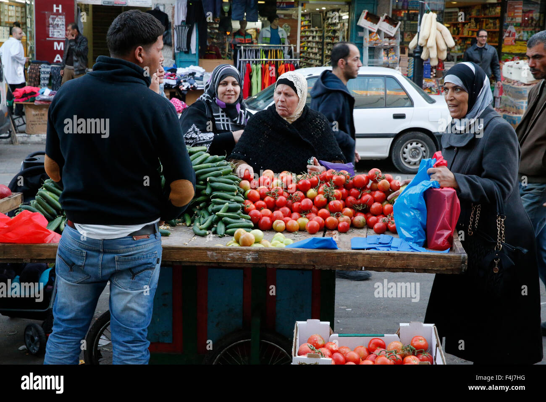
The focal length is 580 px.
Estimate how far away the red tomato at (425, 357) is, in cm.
284.2
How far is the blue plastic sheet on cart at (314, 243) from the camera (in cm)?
319.7
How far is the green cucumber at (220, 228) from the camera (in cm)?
357.6
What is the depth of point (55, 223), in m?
3.662
